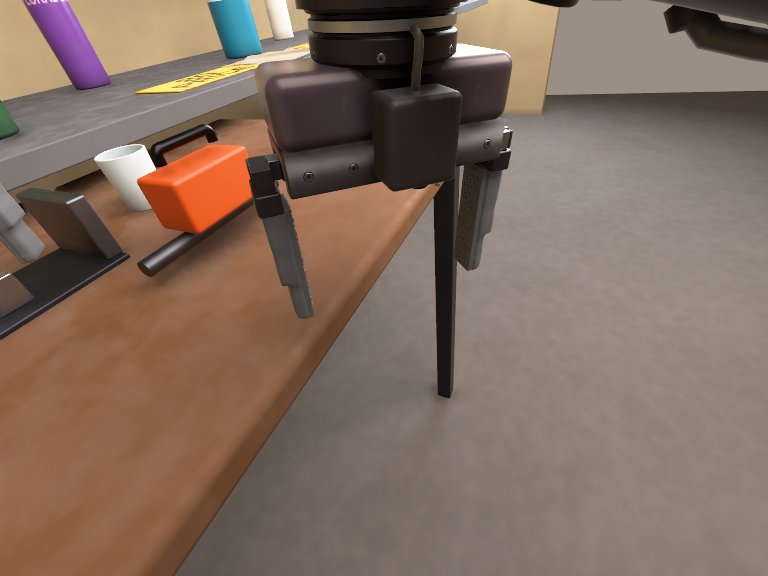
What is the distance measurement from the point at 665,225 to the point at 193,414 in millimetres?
2023

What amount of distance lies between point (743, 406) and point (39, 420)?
141.8cm

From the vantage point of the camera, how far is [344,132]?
0.480 feet

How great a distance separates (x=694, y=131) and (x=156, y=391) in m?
3.34

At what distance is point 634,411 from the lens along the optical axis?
3.185ft

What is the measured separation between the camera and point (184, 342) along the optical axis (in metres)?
0.26

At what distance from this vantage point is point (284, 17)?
134.4 cm

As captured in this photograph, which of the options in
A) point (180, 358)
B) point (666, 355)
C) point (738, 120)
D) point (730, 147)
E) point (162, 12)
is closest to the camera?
point (180, 358)

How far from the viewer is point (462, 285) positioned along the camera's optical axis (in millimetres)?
1451

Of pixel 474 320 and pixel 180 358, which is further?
pixel 474 320

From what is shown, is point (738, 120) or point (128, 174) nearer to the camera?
point (128, 174)

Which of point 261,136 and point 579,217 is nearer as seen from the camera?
point 261,136

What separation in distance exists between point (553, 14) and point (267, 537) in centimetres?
355.2

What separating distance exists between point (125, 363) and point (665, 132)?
10.723 feet

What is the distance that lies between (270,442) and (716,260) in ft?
5.88

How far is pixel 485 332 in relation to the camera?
49.05 inches

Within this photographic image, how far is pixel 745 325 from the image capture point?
114.6 cm

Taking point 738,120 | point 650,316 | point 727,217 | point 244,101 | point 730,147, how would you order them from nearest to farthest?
point 650,316 → point 727,217 → point 244,101 → point 730,147 → point 738,120

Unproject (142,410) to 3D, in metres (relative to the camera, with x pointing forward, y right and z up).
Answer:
(0.218, -0.151, -0.076)

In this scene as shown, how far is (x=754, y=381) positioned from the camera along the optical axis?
39.29 inches

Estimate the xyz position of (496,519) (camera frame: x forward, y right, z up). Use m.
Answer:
(0.814, 0.262, -0.539)

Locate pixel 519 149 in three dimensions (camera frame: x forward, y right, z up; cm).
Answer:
(249.5, 96.8, 98.9)

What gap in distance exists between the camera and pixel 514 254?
1572mm
